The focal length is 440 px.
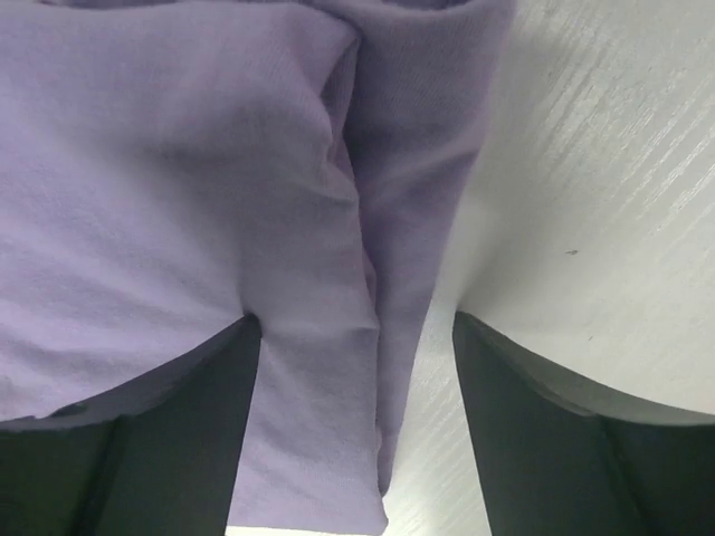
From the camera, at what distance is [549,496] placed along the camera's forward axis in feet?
0.246

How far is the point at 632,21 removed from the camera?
0.314 ft

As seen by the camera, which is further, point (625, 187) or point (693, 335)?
point (693, 335)

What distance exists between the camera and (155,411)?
7.4cm

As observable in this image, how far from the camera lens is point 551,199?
12.0 centimetres

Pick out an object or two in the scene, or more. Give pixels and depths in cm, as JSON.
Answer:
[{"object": "shirt", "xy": [335, 335], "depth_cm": 13.9}]

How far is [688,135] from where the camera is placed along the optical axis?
10.7 centimetres

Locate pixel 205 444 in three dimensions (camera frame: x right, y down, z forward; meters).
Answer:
(-0.034, 0.038, 0.096)

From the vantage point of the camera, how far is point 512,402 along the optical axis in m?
0.092

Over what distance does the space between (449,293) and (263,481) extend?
0.111 metres

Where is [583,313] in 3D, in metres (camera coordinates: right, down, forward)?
(0.072, 0.013, 0.140)

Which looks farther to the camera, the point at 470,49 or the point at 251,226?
the point at 251,226

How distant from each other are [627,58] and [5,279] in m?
0.187

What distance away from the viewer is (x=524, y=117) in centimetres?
11.0

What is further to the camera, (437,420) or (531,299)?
(437,420)

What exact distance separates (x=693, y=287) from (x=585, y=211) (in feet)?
0.142

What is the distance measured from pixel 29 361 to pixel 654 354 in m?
0.218

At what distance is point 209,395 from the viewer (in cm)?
9.8
